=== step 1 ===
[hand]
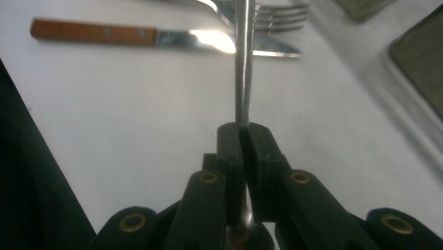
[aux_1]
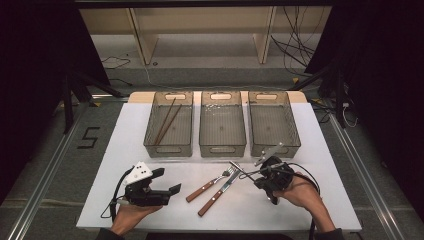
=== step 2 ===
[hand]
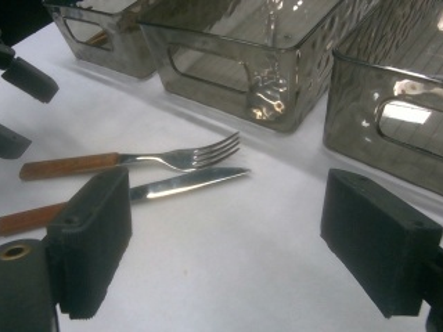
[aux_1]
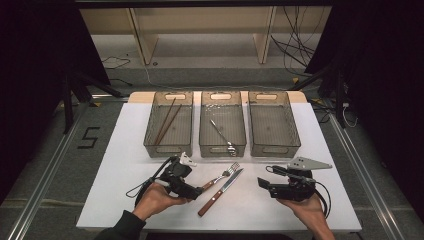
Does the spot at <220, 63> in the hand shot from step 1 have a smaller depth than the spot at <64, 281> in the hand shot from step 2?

no

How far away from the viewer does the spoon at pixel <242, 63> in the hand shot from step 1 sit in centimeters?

about 8.5 centimeters

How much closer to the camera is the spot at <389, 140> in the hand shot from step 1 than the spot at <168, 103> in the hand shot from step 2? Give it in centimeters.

14.8 centimeters

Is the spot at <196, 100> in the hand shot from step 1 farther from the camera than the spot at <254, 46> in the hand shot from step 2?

no

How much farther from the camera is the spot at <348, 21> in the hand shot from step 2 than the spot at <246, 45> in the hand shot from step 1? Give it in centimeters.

15.5 centimeters

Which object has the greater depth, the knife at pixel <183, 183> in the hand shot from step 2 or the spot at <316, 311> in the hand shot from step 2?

the knife at pixel <183, 183> in the hand shot from step 2

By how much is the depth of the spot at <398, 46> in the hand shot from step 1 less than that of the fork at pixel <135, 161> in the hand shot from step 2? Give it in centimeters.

10.5 centimeters

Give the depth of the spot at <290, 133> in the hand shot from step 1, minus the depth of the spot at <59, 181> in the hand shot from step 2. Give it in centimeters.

-9.7 centimeters

